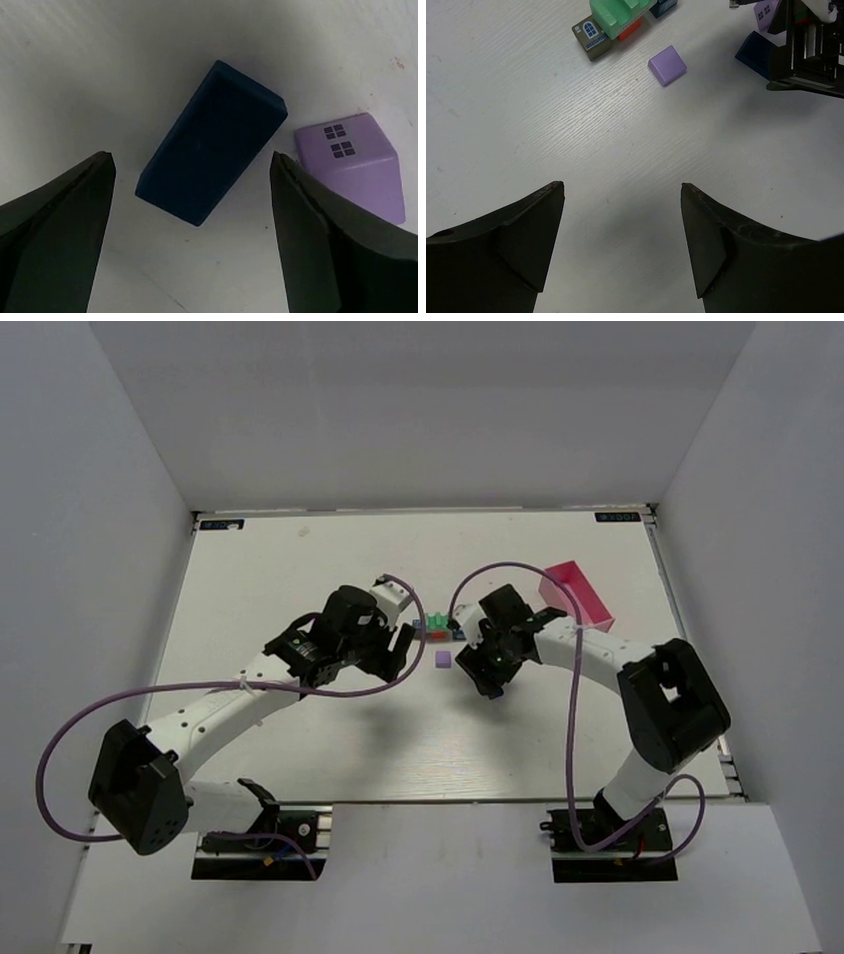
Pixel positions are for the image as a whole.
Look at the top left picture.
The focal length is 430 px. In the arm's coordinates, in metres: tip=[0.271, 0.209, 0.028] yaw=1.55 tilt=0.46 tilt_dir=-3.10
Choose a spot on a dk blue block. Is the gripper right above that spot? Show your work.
Dk blue block: pixel (211, 142)
Spot straight below the gripper: (192, 157)
Offset right in the image ≈ 0.007 m
Offset up in the image ≈ 0.006 m
Image right, in the arm's axes = (cos(yaw), sin(yaw)) = (cos(1.55), sin(1.55)) = (0.021, 1.000)
Image up, in the arm's axes = (-sin(yaw), cos(yaw)) = (-1.000, 0.021)
Move = offset right * image right + offset up * image up = 0.007 * (0.021, 1.000) + 0.006 * (-1.000, 0.021) = (-0.006, 0.007) m
New position = tip + move = (0.271, 0.209) + (-0.006, 0.007) = (0.265, 0.216) m
Length of the move = sqrt((-0.006)^2 + 0.007^2) = 0.009 m
Lined up (within 0.02 m)? 0.009 < 0.02, so yes
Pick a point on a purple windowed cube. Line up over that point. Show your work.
Purple windowed cube: pixel (350, 164)
Spot straight below the gripper: (192, 157)
Offset right in the image ≈ 0.051 m
Offset up in the image ≈ 0.008 m
Image right, in the arm's axes = (cos(yaw), sin(yaw)) = (cos(1.55), sin(1.55)) = (0.021, 1.000)
Image up, in the arm's axes = (-sin(yaw), cos(yaw)) = (-1.000, 0.021)
Move = offset right * image right + offset up * image up = 0.051 * (0.021, 1.000) + 0.008 * (-1.000, 0.021) = (-0.007, 0.051) m
New position = tip + move = (0.271, 0.209) + (-0.007, 0.051) = (0.264, 0.260) m
Length of the move = sqrt((-0.007)^2 + 0.051^2) = 0.051 m
Lined up to begin with (within 0.02 m)? 0.051 >= 0.02, so no
